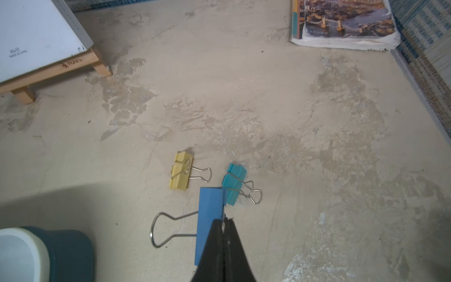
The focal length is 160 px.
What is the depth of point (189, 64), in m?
0.323
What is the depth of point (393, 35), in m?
0.289
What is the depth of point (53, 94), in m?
0.321
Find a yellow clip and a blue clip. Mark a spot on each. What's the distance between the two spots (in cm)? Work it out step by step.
Yellow clip: pixel (180, 170), depth ≈ 23.0 cm
Blue clip: pixel (231, 182), depth ≈ 22.7 cm
Gap in the image plane ≈ 7.4 cm
Depth gap = 23.0 - 22.7 = 0.3 cm
Distance = sqrt(gap in the image plane^2 + depth gap^2) = sqrt(7.4^2 + 0.3^2) = 7.4 cm
